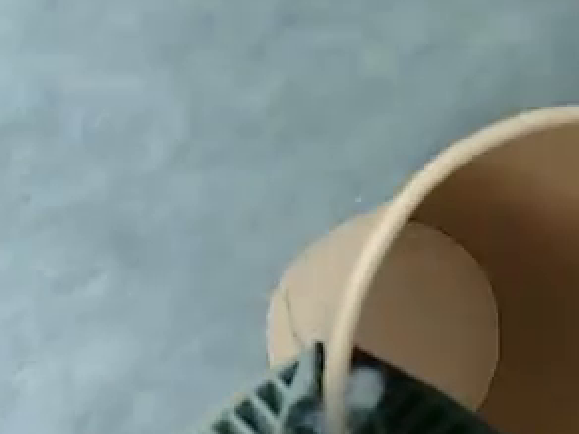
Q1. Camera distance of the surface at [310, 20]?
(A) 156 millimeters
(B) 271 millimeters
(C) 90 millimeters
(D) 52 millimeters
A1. B

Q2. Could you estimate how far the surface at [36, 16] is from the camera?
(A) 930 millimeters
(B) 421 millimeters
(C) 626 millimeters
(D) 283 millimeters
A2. D

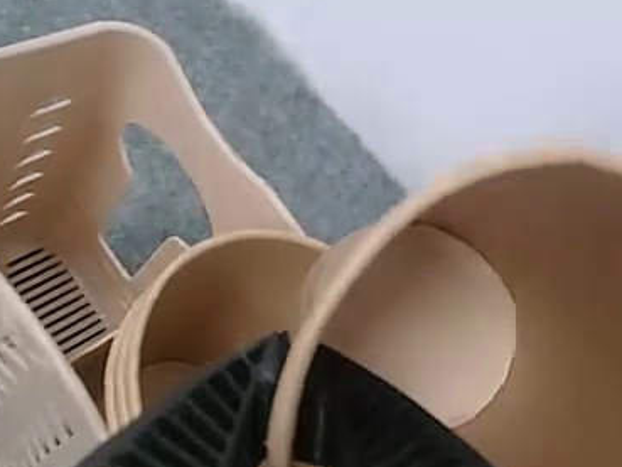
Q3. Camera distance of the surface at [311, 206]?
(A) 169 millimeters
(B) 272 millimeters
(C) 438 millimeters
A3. C

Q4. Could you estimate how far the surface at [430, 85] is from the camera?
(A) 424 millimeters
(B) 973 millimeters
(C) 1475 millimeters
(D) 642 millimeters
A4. A

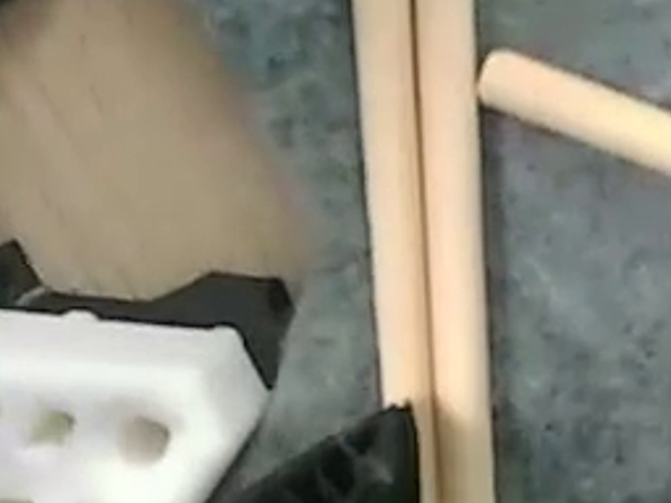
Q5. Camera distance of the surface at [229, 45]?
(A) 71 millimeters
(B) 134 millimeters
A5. B

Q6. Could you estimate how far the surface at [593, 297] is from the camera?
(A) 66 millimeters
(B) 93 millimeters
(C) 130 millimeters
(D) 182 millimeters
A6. C

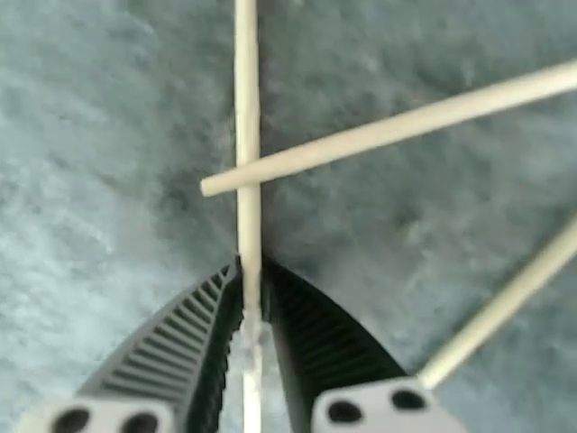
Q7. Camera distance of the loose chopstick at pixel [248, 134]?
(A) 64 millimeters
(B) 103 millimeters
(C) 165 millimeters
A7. B

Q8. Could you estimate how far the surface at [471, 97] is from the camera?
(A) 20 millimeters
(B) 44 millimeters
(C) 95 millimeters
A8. C

